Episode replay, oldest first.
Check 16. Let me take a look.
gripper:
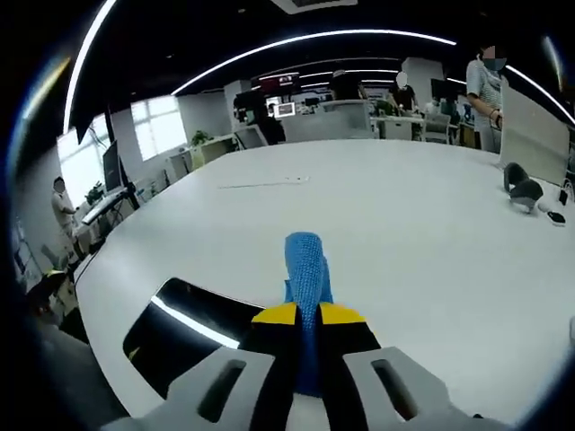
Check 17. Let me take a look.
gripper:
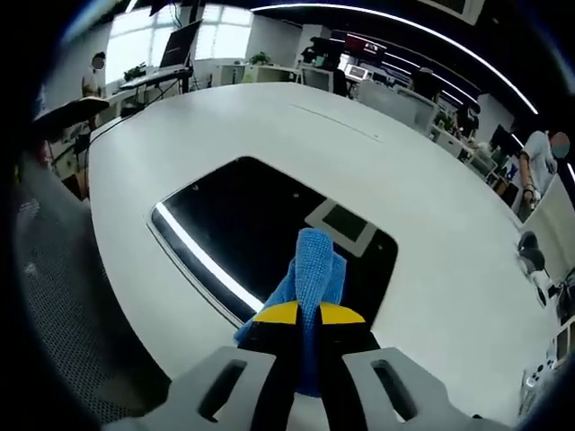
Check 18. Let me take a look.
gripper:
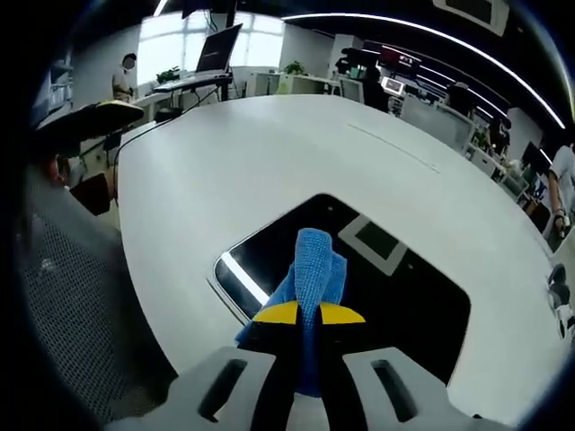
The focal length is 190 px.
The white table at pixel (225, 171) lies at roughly 243 mm from the camera.
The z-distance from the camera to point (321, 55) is 4602 mm.
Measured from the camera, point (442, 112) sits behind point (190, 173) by 859 mm.
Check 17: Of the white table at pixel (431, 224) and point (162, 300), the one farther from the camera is the white table at pixel (431, 224).
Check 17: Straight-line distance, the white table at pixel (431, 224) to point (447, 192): 200 mm.
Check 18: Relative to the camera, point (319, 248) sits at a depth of 122 mm.
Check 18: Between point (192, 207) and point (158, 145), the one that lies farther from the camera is point (158, 145).
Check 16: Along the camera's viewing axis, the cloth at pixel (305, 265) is 112 mm out.
